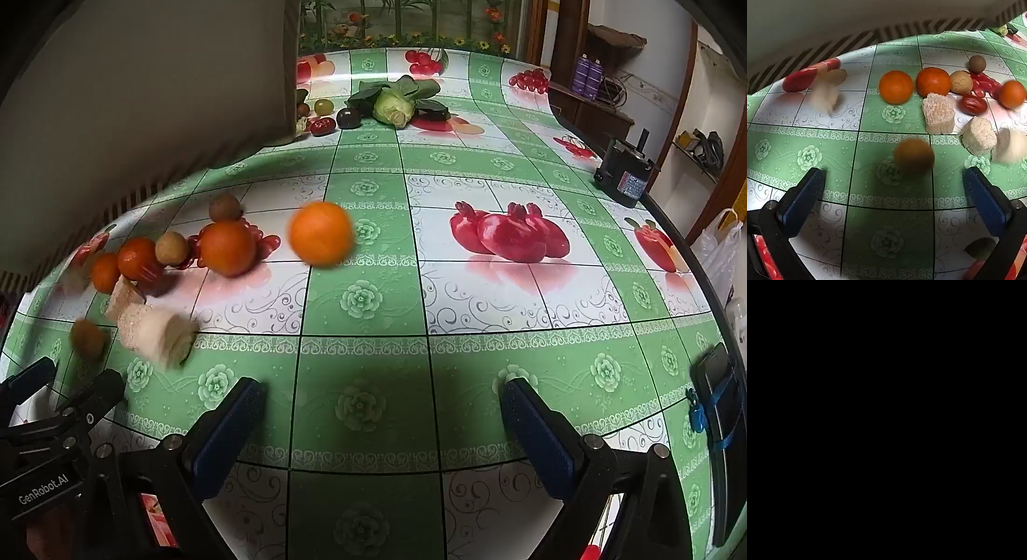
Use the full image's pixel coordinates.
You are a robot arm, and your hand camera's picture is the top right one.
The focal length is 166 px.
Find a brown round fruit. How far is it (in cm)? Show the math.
Location: (914, 155)
Edge pixels: (893, 155), (934, 155)
Apparent size = 934 - 893 = 41 px
True size ≈ 2.9 cm
Depth = focal length × true size / apparent size = 166 × 2.9 / 41 = 11.7 cm
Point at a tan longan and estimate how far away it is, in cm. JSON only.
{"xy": [961, 82], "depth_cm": 14.5}
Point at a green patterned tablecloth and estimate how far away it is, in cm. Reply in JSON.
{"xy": [794, 137], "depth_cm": 12.8}
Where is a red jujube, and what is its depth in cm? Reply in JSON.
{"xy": [973, 105], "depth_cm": 13.3}
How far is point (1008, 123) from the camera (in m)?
0.14
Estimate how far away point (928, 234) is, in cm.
8.6
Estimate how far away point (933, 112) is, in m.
0.12
